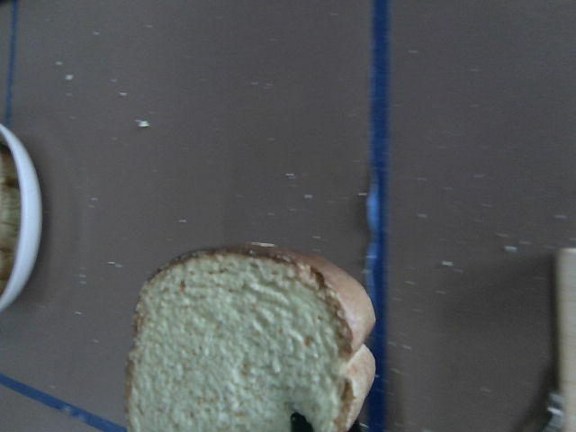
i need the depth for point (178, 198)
32.5 centimeters
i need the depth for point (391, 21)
23.5 centimeters
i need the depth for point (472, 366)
20.6 centimeters
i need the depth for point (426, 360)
21.8 centimeters
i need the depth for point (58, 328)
41.0 centimeters
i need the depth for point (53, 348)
41.5 centimeters
